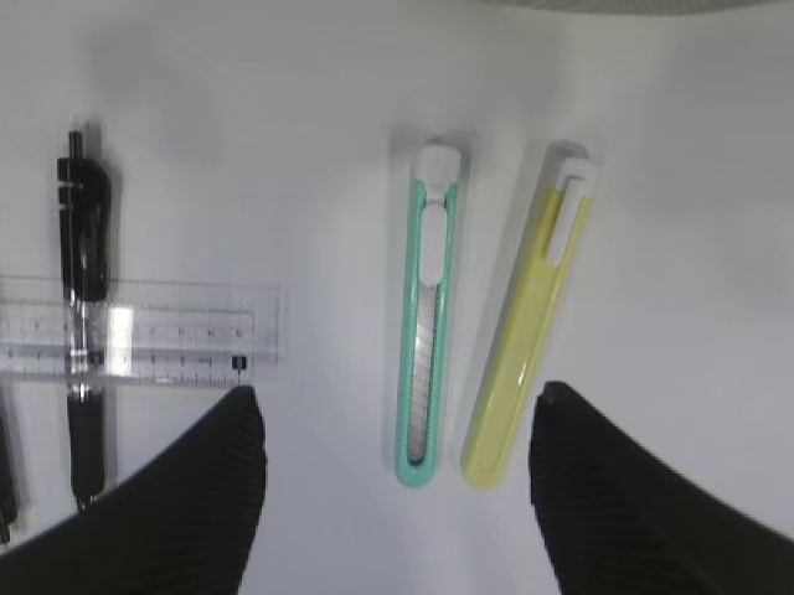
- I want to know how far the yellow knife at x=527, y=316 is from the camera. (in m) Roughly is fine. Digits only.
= 0.22
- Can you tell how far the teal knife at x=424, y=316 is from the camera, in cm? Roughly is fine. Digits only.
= 23
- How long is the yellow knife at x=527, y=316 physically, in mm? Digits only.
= 128
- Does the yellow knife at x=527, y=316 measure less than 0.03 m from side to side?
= Yes.
